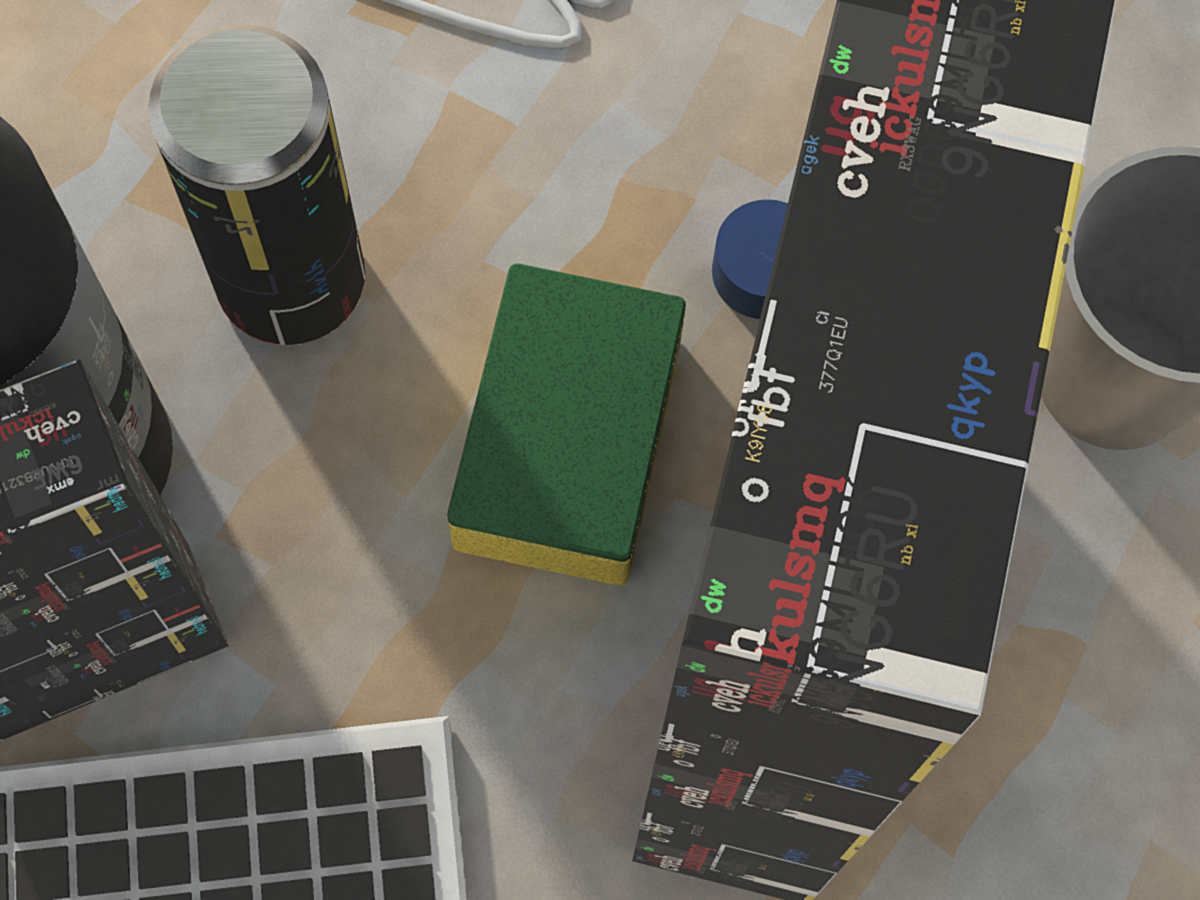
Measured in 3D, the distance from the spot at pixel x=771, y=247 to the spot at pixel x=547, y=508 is 128 mm.
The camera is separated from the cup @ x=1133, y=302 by 734 mm.
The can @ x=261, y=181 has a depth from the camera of 610 mm.
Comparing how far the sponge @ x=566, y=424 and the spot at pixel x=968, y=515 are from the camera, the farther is the sponge @ x=566, y=424.
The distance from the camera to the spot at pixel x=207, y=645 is 684 mm.
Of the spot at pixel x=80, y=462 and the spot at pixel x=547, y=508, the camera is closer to the spot at pixel x=80, y=462.
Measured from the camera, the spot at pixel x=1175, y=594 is 707 mm away.
